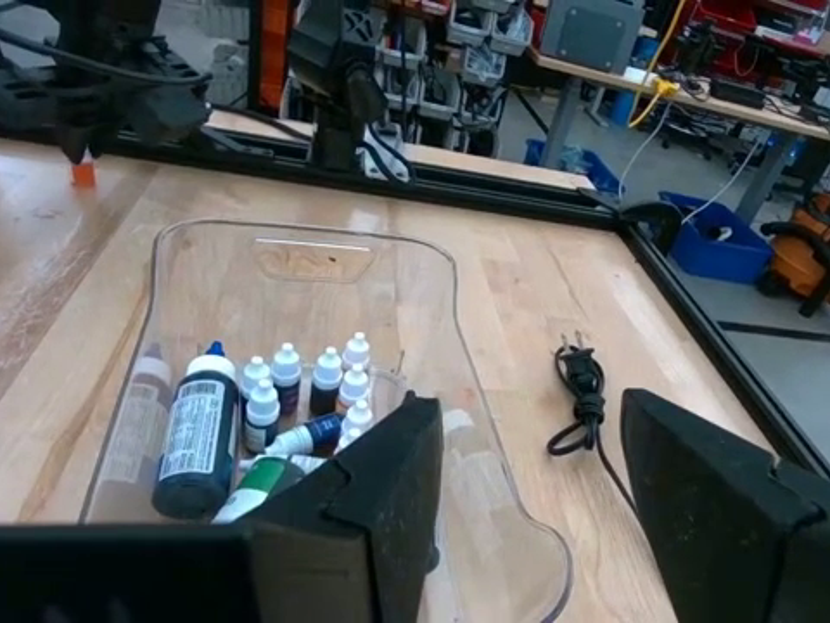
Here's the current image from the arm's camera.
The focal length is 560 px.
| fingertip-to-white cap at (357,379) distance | 0.24 meters |
